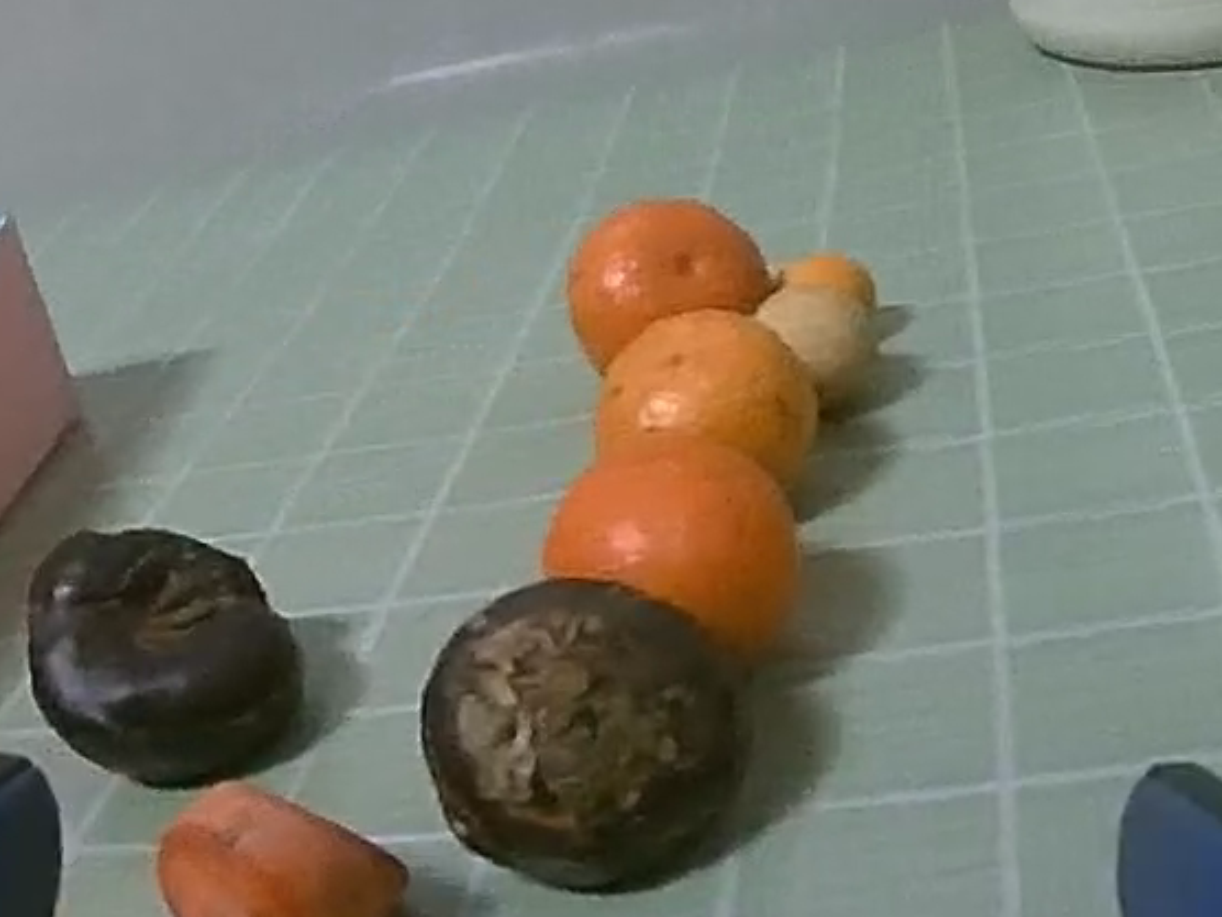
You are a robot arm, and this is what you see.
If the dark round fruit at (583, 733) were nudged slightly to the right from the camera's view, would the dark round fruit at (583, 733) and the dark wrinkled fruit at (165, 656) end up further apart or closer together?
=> further apart
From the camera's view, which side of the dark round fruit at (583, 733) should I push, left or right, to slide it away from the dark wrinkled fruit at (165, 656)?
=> left
